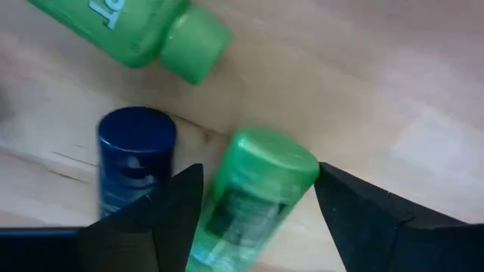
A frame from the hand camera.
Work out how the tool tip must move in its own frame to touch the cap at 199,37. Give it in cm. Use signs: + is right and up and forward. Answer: -2.3, 5.7, -1.6
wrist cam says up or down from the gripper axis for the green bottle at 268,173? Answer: up
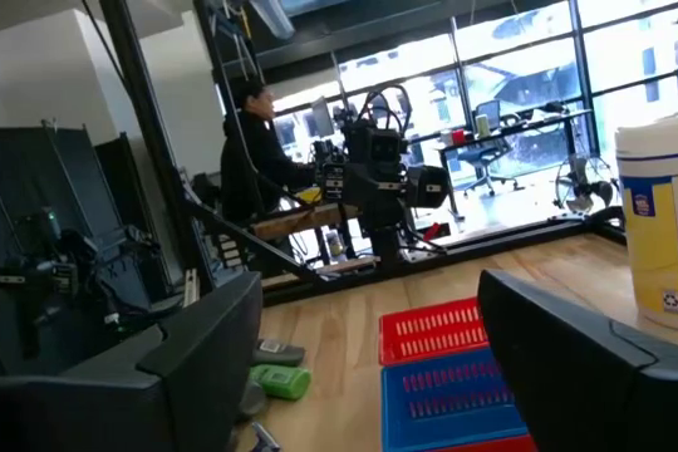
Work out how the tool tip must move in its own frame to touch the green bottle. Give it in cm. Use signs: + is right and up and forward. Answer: -7.8, -27.8, 28.2
